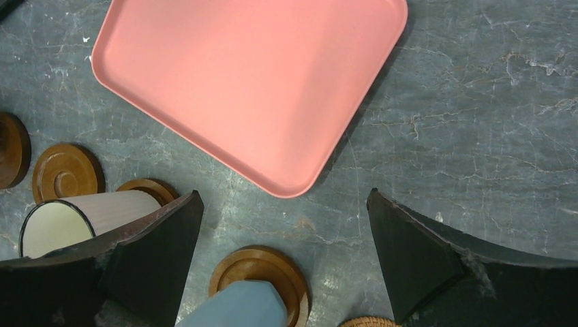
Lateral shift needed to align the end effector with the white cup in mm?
left: 187
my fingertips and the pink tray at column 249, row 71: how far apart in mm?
197
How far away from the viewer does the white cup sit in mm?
250
